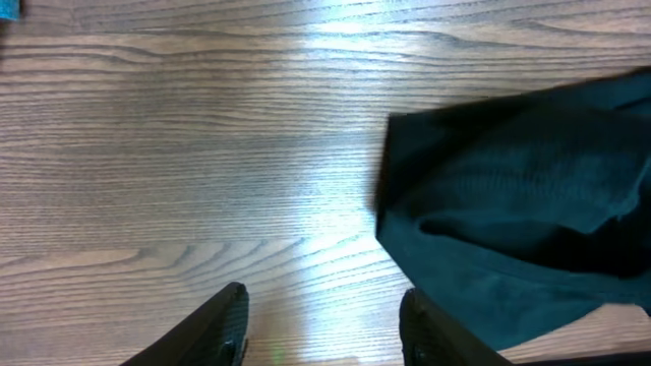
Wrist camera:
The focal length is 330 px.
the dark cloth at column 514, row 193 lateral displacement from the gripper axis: 12.8 centimetres to the right
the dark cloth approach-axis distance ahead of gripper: 12.8 centimetres
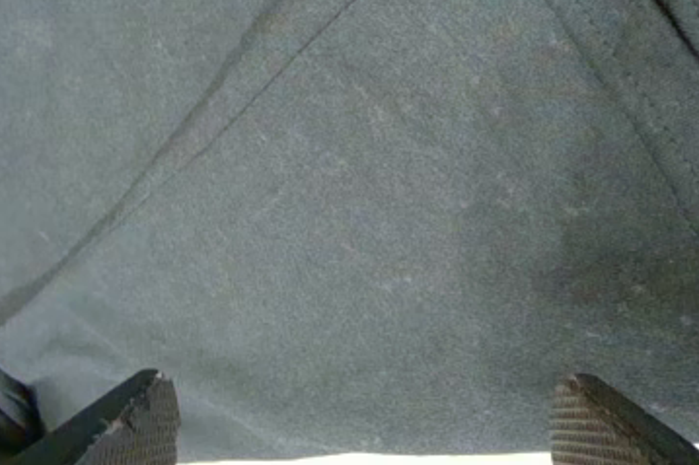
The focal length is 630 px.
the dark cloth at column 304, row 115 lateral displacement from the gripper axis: 1.8 centimetres to the left
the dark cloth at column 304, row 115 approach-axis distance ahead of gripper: 10.5 centimetres
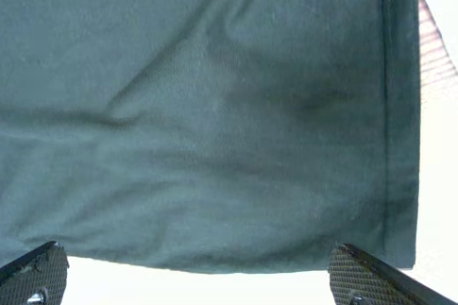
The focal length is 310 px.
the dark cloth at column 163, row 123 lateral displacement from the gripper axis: 2.9 centimetres to the left
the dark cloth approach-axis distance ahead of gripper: 17.1 centimetres
